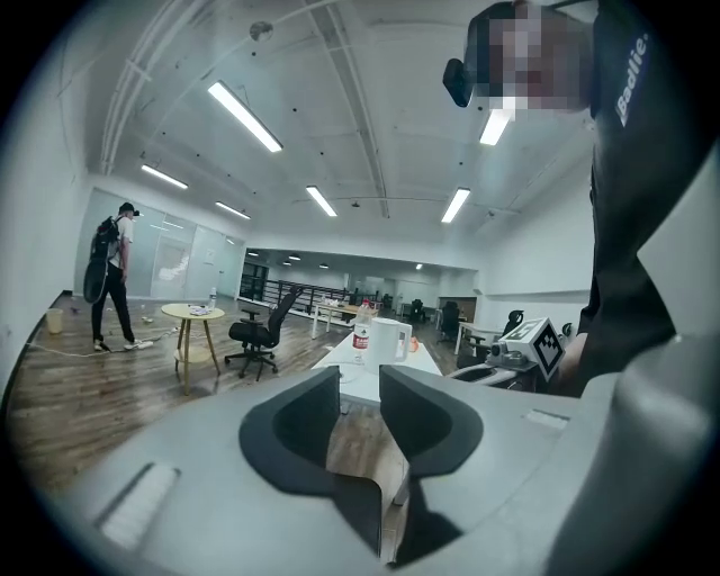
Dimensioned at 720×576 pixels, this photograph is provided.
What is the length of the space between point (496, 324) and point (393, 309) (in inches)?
110.25

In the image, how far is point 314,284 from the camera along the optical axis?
5.021m

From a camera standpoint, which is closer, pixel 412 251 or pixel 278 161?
pixel 278 161

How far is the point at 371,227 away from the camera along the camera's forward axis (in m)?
4.543

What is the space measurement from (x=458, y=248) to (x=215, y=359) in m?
5.154

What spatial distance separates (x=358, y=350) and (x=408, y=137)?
9.305 ft

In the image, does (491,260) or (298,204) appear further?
(298,204)

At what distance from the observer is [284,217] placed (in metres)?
5.020

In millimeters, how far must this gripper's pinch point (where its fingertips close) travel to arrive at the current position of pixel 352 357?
804

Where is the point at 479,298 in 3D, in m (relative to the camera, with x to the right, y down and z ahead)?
(3.159, 0.393, 3.859)

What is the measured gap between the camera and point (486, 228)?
3604mm

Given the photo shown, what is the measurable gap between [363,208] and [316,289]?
266.4 cm

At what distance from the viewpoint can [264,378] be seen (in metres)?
1.570

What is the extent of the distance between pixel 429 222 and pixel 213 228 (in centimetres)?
627.5

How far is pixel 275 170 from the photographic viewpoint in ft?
10.546

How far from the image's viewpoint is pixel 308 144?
242.5cm

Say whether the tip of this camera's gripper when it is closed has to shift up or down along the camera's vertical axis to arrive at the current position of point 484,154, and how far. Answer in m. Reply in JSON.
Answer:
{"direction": "up", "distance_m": 1.979}

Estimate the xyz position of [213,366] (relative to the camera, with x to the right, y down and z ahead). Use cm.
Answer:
(-163.6, 93.5, 145.9)

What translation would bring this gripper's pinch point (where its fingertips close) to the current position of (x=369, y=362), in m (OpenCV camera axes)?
(0.043, 0.301, 0.607)

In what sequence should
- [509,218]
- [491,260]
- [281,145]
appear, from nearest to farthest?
[281,145]
[509,218]
[491,260]

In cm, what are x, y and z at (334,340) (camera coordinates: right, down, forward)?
(-48.3, 116.6, 336.6)

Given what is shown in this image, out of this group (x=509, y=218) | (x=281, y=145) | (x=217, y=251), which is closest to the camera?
(x=281, y=145)

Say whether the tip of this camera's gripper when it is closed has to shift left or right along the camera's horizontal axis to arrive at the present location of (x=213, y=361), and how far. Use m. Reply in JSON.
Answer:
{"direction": "left", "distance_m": 1.717}

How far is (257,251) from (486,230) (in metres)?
6.886

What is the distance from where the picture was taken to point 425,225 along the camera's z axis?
167.10 inches

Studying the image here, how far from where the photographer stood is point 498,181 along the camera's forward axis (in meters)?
2.193

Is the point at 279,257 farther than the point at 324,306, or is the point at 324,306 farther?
the point at 279,257
